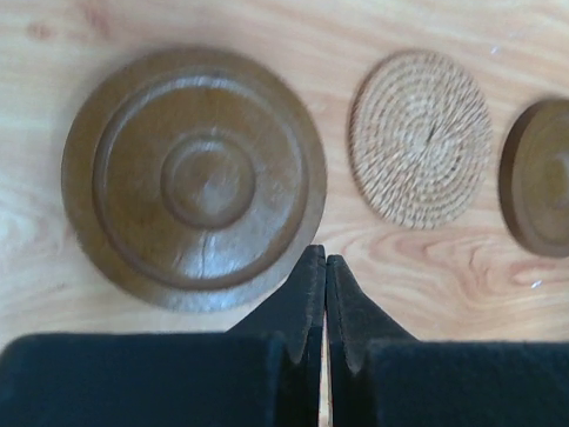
Depth check: which is nearer the camera, point (125, 191) or point (533, 26)?
Answer:
Point (125, 191)
Is it the case that point (174, 171) is closer to the camera than point (563, 168)?
Answer:
Yes
Tell me the distance from the viewpoint to point (439, 293).
Answer:
26.8 cm
What distance separates point (549, 207) from the camera?
Answer:
29.3 cm
